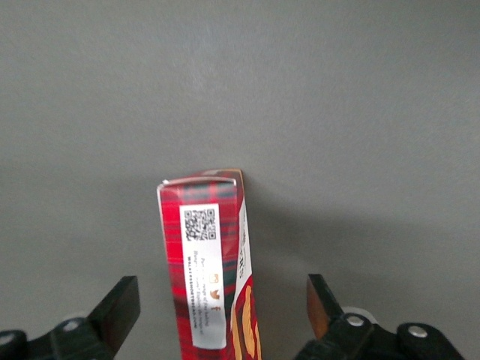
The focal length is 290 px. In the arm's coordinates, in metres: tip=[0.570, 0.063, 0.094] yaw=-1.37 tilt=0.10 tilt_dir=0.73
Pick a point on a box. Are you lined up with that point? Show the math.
Box: pixel (206, 262)
Spot straight below the gripper: (220, 277)
Error right in the picture ~ -0.004 m
Error up in the picture ~ 0.013 m
Picture right, in the arm's axes = (cos(yaw), sin(yaw)) = (cos(-1.37), sin(-1.37)) = (0.199, -0.980)
Picture up, in the arm's axes = (-sin(yaw), cos(yaw)) = (0.980, 0.199)
Move = error right * picture right + error up * picture up = -0.004 * (0.199, -0.980) + 0.013 * (0.980, 0.199) = (0.012, 0.007) m
Goal = tip + move = (0.570, 0.063) + (0.012, 0.007) = (0.582, 0.070) m
Distance to move = sqrt(0.012**2 + 0.007**2) = 0.014 m
Lined up (within 0.02 m)? 0.014 < 0.02, so yes
